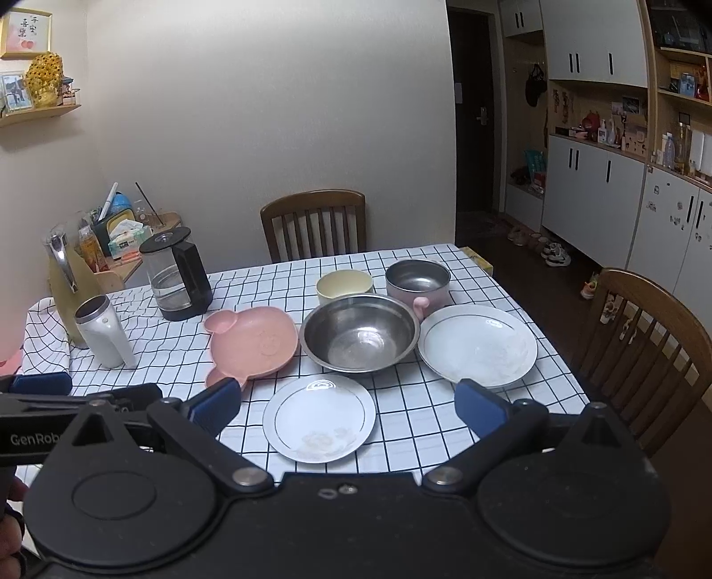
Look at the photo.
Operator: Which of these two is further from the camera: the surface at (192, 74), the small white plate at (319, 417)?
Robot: the surface at (192, 74)
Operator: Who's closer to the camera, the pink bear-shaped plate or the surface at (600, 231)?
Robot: the pink bear-shaped plate
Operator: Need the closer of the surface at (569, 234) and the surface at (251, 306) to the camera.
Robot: the surface at (251, 306)
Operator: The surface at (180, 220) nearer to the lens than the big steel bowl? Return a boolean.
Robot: false
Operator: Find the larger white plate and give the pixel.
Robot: (479, 344)
